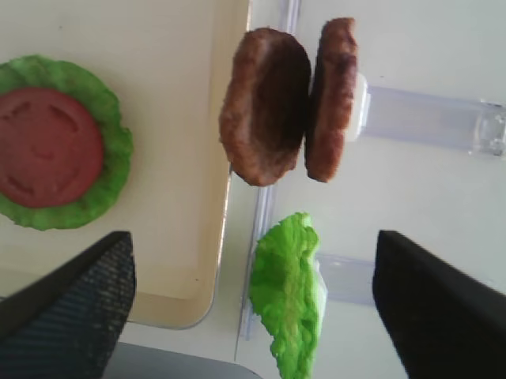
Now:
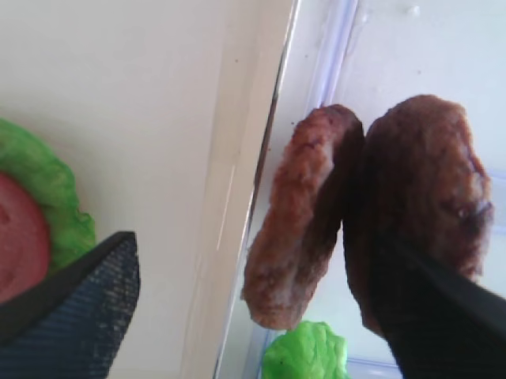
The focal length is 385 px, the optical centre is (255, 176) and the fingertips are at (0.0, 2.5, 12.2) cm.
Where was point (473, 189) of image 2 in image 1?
[342, 47]
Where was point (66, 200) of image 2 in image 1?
[113, 117]
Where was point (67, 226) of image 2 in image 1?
[114, 137]
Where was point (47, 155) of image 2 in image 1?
[101, 87]
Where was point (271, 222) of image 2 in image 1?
[232, 85]
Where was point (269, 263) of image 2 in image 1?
[232, 109]
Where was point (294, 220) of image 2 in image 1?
[244, 81]
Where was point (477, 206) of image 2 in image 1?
[344, 55]
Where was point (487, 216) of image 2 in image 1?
[351, 62]
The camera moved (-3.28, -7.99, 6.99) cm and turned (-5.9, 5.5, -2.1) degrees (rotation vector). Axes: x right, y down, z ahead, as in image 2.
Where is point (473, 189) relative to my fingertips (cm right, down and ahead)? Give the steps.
In image 1: (342, 47)
Lens distortion: small
Without the rotation = (342, 47) rotated by (5.9, -5.5, 2.1) degrees = (312, 7)
Parallax in y = 7 - 189 = -182 px
Pixels from centre = 7 - 176 = -169 px
Depth = (focal length · move down - pixels from centre · move ahead) / parallax = (385 · (-7.99) - (-169) · 6.99) / (-182) = (-3076.15 - (-1181.31)) / (-182) = -1894.84 / (-182) = 10.4 cm
Right of the camera = (x - centre x) · depth / focal length = (473 - 255) · 10.4 / 385 = 5.9 cm
Down from the camera = (y - centre y) · depth / focal length = (189 - 176) · 10.4 / 385 = 0.4 cm
From the fingertips = (right, down, depth) - fingertips = (5.9, 0.4, 10.4) - (0.0, 2.5, 12.2) = (5.9, -2.1, -1.8) cm
Between the fingers? no
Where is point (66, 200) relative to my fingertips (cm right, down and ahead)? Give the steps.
In image 1: (113, 117)
Lens distortion: small
Without the rotation = (113, 117) rotated by (5.9, -5.5, 2.1) degrees = (69, 66)
Parallax in y = 66 - 200 = -134 px
Pixels from centre = 66 - 176 = -110 px
Depth = (focal length · move down - pixels from centre · move ahead) / parallax = (385 · (-7.99) - (-110) · 6.99) / (-134) = (-3076.15 - (-768.9)) / (-134) = -2307.25 / (-134) = 17.2 cm
Right of the camera = (x - centre x) · depth / focal length = (66 - 255) · 17.2 / 385 = -8.4 cm
Down from the camera = (y - centre y) · depth / focal length = (200 - 176) · 17.2 / 385 = 1.1 cm
From the fingertips = (right, down, depth) - fingertips = (-8.4, 1.1, 17.2) - (0.0, 2.5, 12.2) = (-8.4, -1.4, 5.0) cm
Between the fingers? no
